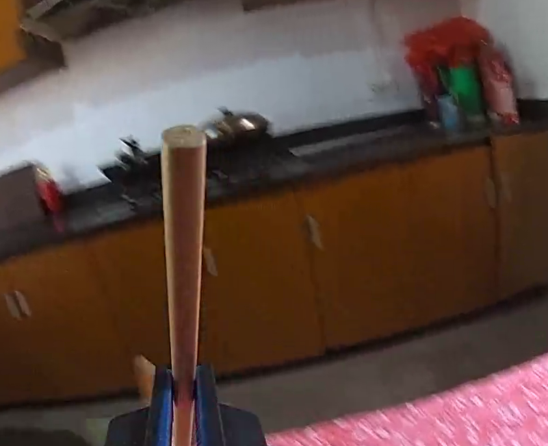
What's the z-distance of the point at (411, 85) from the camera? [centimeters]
Roughly 195.6 centimeters from the viewpoint.
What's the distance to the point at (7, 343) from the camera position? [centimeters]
The camera is 145.2 centimeters from the point at (7, 343).
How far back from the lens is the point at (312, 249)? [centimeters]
Depth: 148.7 centimeters.
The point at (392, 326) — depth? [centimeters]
It's 159.9 centimeters away.
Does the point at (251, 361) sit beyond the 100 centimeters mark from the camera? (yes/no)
Yes.
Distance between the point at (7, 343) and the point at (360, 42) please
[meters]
That's roughly 2.101 meters.
